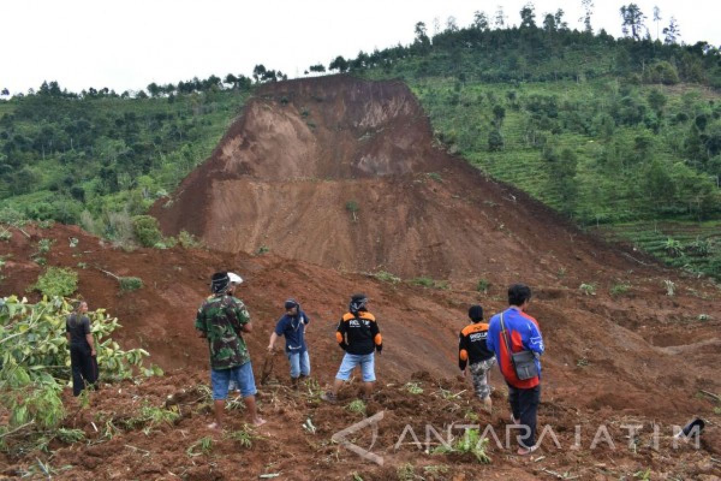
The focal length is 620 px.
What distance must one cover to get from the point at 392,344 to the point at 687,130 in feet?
101

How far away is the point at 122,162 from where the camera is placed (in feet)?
136

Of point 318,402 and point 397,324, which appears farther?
point 397,324

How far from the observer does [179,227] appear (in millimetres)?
30109

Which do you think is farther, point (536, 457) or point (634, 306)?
point (634, 306)

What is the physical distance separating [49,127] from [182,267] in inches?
1703

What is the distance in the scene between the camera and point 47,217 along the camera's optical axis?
2684cm

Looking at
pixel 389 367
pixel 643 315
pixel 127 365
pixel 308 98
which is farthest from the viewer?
pixel 308 98

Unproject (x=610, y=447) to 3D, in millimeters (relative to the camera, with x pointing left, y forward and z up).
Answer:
(-2128, 5285, -1764)

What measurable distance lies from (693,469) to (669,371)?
33.4ft

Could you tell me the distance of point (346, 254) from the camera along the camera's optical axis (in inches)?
1067

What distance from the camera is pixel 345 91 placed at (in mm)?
52406

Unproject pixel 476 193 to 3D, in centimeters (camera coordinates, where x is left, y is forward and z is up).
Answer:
(-577, 3092, 235)

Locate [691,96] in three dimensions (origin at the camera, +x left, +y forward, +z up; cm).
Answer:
(-2386, 4466, 1036)

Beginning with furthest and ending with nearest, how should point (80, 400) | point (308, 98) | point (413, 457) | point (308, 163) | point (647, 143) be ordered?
point (308, 98), point (308, 163), point (647, 143), point (80, 400), point (413, 457)

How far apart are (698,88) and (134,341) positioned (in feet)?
178

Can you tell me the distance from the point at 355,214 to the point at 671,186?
14015mm

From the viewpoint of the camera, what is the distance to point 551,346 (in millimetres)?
14648

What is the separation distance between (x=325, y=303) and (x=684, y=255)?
680 inches

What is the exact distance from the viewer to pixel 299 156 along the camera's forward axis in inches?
1745

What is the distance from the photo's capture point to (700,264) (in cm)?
2409

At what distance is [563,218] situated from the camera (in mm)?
28812

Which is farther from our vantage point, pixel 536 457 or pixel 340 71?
pixel 340 71
